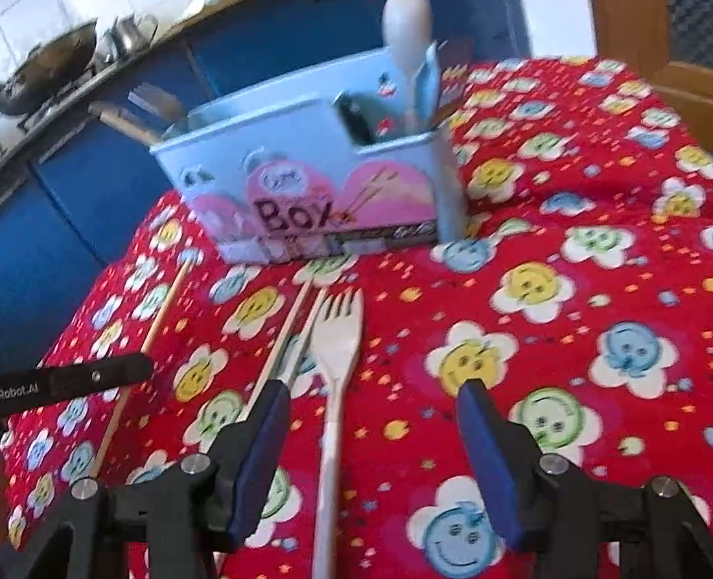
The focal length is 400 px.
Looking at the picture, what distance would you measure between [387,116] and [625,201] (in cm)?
17.1

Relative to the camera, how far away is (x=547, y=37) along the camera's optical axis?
1.19m

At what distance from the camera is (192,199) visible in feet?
0.85

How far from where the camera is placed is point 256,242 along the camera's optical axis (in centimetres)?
27.0

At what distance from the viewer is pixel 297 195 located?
0.748 ft

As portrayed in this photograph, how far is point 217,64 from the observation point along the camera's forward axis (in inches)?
26.98

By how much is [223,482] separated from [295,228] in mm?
192

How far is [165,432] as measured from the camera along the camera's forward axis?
0.20 metres

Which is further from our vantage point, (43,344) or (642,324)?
(43,344)

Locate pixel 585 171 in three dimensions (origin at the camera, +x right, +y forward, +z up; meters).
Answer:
(0.154, 0.229, 0.080)

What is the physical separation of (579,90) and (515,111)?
0.09 metres

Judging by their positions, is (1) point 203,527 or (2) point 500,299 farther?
(2) point 500,299

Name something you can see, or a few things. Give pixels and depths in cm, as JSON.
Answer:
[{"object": "fork", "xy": [335, 388], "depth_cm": 17.9}, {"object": "box", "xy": [319, 188], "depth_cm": 22.0}]

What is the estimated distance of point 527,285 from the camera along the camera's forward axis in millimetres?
186

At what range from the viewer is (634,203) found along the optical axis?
21.5 centimetres

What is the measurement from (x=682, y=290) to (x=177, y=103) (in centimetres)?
35.1

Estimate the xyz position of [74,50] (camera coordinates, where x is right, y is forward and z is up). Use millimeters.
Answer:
(-637, 599, 531)
